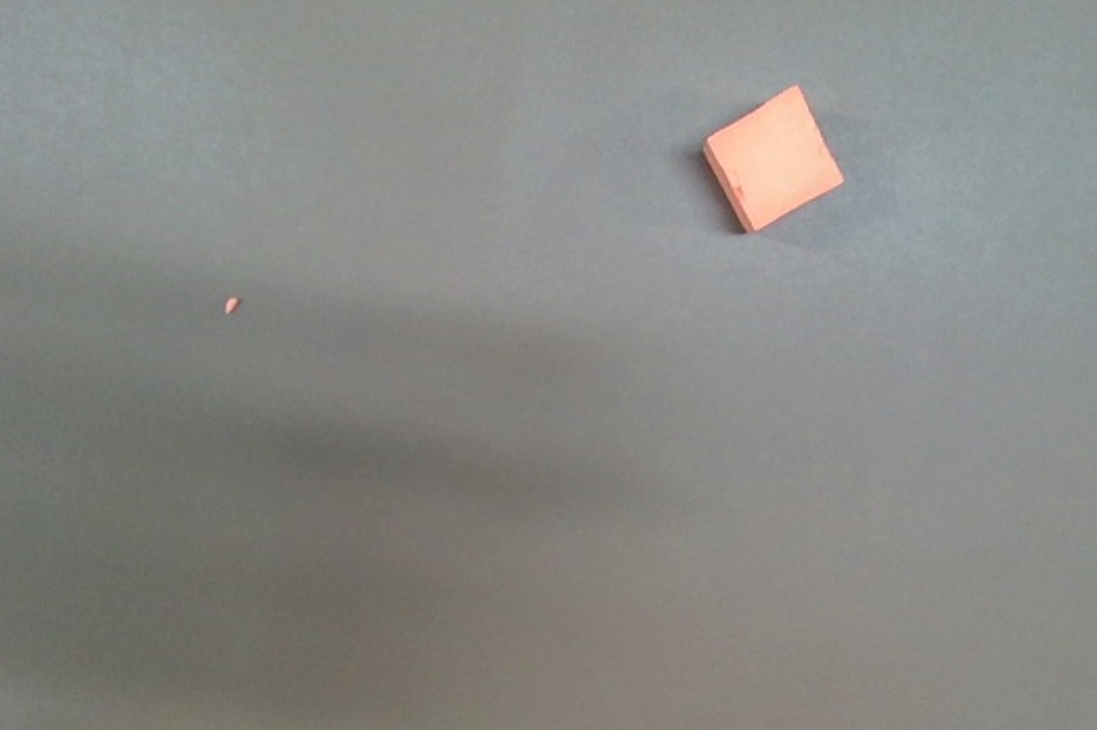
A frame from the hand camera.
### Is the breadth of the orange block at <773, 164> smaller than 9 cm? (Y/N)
Y

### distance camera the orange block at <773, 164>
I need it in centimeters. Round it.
50 cm.

